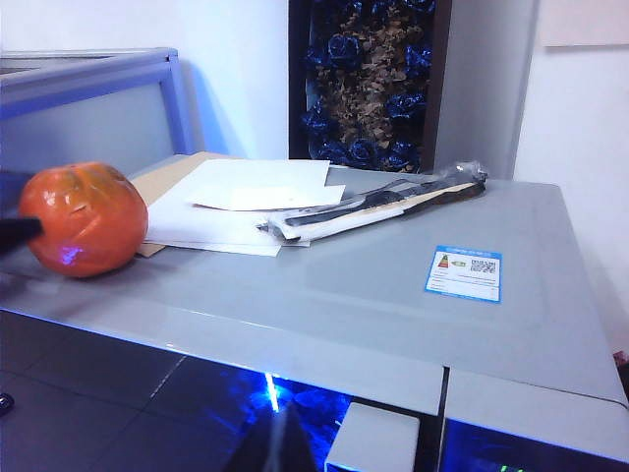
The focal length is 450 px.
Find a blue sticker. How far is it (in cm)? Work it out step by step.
Pixel: (464, 273)
Opposite edges: (430, 267), (501, 278)
Size in pixels = sqrt((501 - 430)**2 + (278 - 267)**2) = 72 px
Physical size ~ 4.5 cm
Distance from the camera = focal length * physical size / size in pixels = 450 * 4.5 / 72 = 28.1 cm
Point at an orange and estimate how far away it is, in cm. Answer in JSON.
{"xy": [85, 217], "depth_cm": 27.3}
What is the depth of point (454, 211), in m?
0.383
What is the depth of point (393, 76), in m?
0.631
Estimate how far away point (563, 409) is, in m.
0.197
